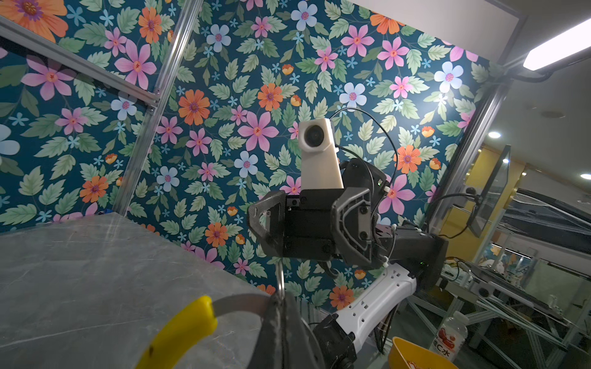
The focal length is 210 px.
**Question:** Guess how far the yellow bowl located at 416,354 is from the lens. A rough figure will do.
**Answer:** 0.64 m

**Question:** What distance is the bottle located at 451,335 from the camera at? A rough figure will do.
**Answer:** 0.69 m

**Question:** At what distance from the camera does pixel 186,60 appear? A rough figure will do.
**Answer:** 0.74 m

